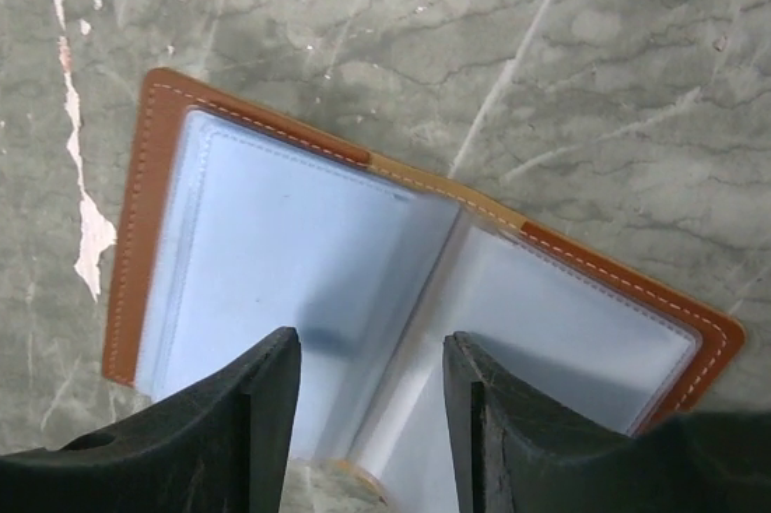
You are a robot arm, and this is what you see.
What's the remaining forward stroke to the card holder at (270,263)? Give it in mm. 17 mm.
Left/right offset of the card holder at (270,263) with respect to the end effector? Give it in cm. 3.1 cm left.
